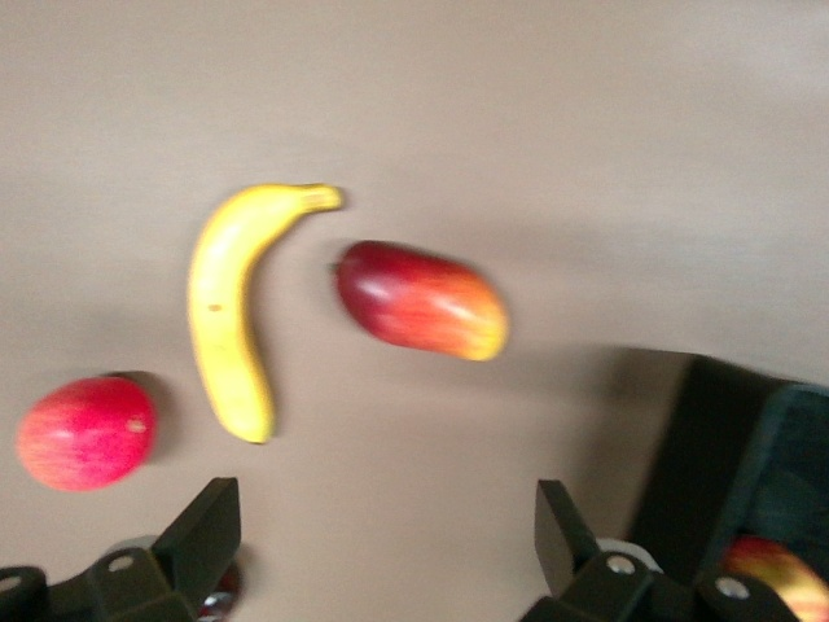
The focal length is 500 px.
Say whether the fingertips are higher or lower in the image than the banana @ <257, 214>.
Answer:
The fingertips are lower in the image.
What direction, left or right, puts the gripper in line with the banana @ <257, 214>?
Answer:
Left, no doubt.
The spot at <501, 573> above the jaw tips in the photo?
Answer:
No.
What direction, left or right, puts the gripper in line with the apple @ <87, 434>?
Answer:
Left, no doubt.
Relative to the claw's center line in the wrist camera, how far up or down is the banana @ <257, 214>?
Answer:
Just 11.4 cm up.
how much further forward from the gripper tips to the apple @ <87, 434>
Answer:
Approximately 15.1 cm.
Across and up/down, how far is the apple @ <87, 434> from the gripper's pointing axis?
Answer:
Move 20.1 cm left and 2.7 cm down.
